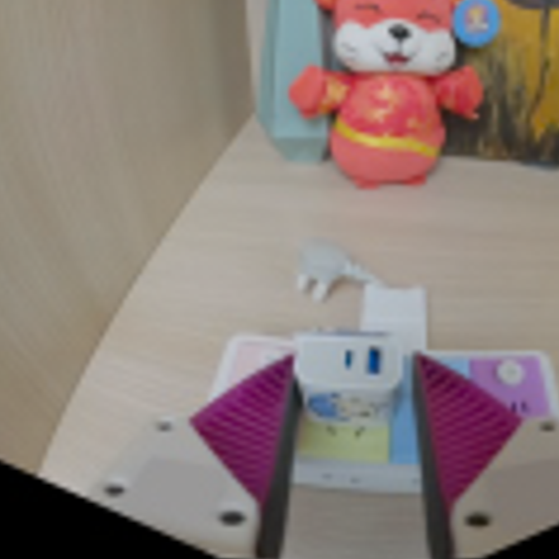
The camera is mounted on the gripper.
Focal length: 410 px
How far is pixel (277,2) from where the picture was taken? 323 millimeters
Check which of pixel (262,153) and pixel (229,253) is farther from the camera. pixel (262,153)
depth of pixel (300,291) 307 millimeters
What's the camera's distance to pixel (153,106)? 317 millimeters
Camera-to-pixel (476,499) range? 74 millimeters
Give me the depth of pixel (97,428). 238 millimeters
